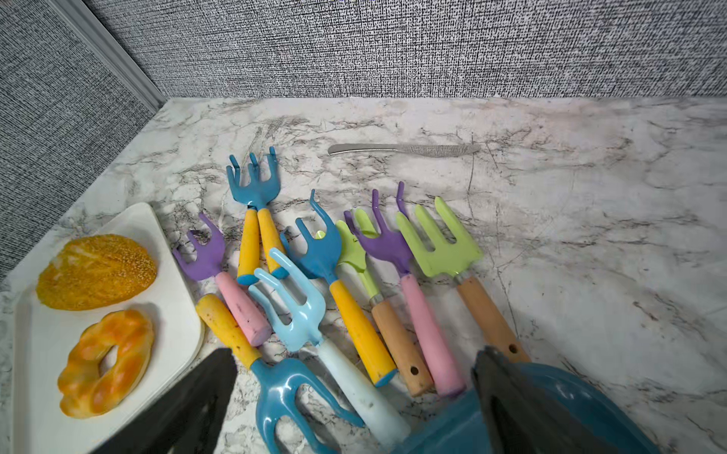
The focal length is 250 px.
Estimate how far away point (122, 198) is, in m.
0.495
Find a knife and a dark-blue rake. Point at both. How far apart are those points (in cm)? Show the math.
Knife: pixel (401, 149), depth ≈ 38.9 cm
Dark-blue rake: pixel (280, 380), depth ≈ 25.5 cm
Difference in the image plane ≈ 29.0 cm
Depth difference = 38.9 − 25.5 = 13.4 cm
Straight-line distance = √(difference in the image plane² + depth difference²) = √(29.0² + 13.4²) = 31.9 cm
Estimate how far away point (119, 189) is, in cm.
51.4
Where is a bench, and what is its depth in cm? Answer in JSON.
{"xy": [590, 236], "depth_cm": 26.7}
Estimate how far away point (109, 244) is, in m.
0.360
